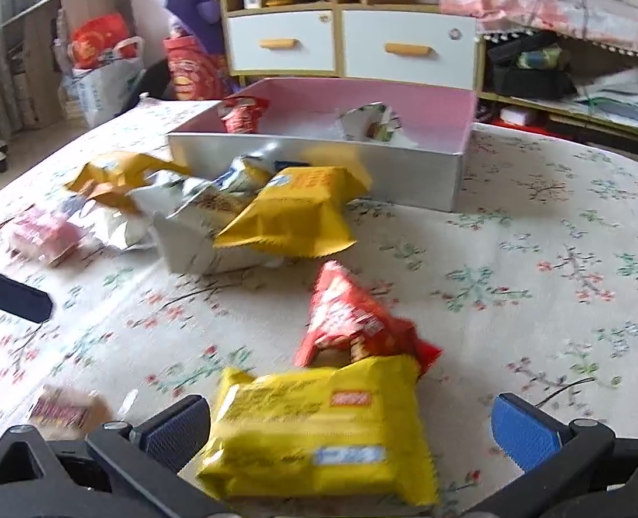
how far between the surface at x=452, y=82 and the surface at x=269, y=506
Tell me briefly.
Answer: They're about 1.100 m apart.
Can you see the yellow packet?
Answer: yes
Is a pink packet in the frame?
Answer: yes
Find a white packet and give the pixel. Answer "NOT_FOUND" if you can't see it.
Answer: x=372, y=122
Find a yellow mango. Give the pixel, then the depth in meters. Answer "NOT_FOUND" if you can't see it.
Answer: NOT_FOUND
